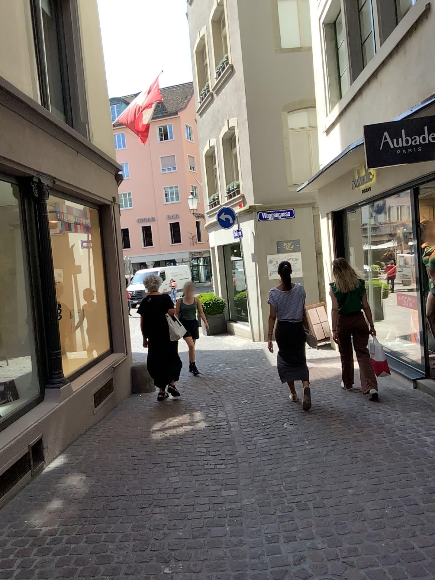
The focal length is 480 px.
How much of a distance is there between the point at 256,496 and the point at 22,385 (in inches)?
96.6

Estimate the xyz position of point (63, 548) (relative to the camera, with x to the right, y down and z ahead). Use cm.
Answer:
(-88, 147, 272)

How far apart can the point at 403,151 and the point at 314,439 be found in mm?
2596

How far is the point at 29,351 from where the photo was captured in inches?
178

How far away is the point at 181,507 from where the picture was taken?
3.13 meters

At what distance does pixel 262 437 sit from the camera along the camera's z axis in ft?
14.6

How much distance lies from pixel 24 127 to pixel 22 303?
5.18ft

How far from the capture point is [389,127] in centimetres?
412

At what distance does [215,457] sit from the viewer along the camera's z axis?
402 centimetres

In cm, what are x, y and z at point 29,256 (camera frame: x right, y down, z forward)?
(-174, -30, 445)

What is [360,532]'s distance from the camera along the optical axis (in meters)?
2.63

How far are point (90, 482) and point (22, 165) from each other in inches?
101

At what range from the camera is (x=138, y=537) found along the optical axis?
279 centimetres

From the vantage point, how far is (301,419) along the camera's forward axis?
4.85m

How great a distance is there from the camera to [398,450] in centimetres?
371

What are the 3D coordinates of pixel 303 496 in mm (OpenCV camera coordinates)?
(557, 1358, 3146)
